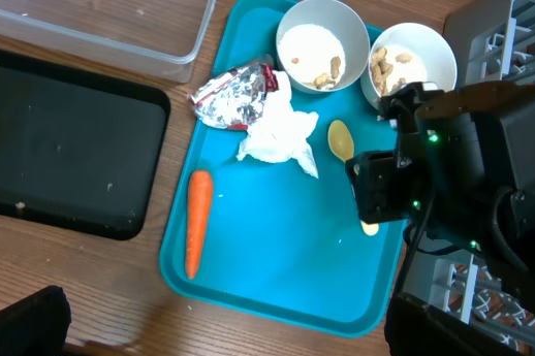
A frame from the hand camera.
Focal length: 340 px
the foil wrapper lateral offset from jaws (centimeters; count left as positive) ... -0.9
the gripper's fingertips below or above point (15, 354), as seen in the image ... above
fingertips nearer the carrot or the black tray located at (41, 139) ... carrot
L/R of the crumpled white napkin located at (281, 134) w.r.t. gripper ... right
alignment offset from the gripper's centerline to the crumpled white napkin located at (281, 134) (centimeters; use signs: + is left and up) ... -6.7, -5.5
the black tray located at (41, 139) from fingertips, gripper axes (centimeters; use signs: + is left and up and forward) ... 23.5, -5.9, 33.1
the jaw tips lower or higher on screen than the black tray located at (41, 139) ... lower
